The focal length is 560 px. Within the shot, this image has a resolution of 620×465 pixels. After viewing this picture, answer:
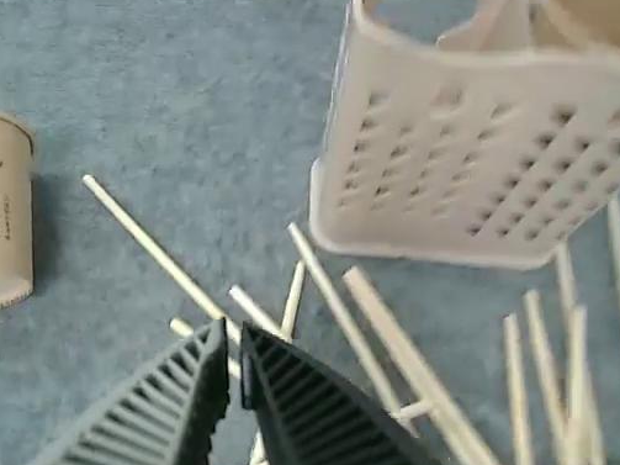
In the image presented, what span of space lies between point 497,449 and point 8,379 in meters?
0.248

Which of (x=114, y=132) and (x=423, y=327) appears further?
(x=114, y=132)

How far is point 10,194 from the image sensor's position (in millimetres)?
275

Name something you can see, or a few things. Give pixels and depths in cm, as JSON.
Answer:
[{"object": "fuzzy grey desk", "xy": [146, 68], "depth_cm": 38.5}, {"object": "perforated beige basket", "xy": [477, 154], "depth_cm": 24.2}]

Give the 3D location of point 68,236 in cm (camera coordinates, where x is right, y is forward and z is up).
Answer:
(-14.0, 31.8, -0.2)

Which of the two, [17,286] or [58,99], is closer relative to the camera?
[17,286]

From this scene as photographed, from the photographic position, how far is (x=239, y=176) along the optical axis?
34.8 centimetres

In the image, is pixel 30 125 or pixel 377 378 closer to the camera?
pixel 377 378

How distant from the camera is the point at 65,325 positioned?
0.292m

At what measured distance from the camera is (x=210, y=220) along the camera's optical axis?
13.06 inches

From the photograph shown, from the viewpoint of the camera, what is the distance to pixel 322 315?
30.8cm

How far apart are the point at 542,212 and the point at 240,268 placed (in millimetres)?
162

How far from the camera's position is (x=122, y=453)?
85 millimetres

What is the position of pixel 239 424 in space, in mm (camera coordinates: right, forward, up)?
(-35, 275, -96)

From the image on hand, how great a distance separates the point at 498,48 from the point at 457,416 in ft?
0.616

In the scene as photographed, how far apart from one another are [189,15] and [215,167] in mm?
138

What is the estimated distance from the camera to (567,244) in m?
0.342

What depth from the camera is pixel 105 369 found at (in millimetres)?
283
